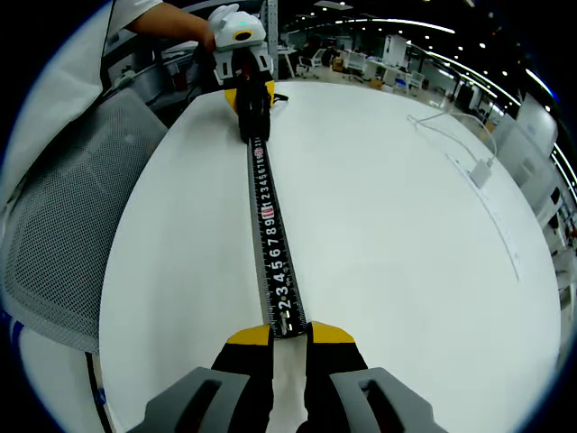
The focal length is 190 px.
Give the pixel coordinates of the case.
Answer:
(251,114)

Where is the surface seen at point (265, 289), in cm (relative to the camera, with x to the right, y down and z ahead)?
(-1.8, 4.2, 13.0)

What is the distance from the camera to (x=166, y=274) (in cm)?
14.3

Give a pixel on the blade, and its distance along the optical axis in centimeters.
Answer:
(269, 238), 15.4 centimeters

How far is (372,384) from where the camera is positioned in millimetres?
45

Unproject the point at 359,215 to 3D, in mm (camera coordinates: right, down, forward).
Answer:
(69, -14, 183)

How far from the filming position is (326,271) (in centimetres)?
15.2

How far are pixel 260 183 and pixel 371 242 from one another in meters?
0.124

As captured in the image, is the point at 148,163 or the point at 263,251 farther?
the point at 148,163

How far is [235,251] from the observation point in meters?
0.159

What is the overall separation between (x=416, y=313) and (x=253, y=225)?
169mm

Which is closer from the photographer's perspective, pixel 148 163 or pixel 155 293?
pixel 155 293

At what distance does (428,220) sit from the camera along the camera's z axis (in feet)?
0.605

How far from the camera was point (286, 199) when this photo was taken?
190mm

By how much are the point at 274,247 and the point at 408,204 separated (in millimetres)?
166

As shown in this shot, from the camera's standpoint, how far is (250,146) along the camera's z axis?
0.231m

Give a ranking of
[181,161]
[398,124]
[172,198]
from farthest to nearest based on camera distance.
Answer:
[398,124] → [181,161] → [172,198]

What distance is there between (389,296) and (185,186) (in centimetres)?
24.4

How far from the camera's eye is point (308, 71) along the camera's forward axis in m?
3.028
